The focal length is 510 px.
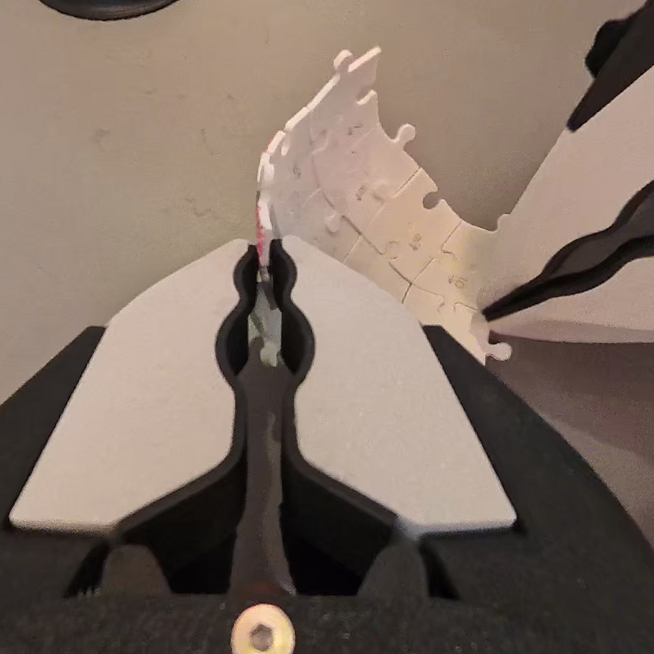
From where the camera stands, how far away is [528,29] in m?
0.220

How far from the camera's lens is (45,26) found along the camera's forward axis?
20.0cm

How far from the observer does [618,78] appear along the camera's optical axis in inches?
4.92

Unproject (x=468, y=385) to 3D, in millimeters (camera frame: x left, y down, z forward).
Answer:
(-22, 8, 87)

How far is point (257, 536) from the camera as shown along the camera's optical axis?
155 mm

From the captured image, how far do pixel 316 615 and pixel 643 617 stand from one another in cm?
3.5

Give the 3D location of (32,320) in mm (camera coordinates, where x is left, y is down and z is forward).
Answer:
(100, -3, 165)

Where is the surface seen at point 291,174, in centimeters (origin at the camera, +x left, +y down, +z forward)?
(1.0, -4.3, 13.9)

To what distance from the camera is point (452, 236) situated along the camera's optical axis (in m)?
0.180

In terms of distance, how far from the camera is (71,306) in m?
0.168

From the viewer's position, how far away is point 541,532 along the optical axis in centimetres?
6.8

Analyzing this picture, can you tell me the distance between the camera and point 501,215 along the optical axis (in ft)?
0.630

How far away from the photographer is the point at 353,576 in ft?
0.506
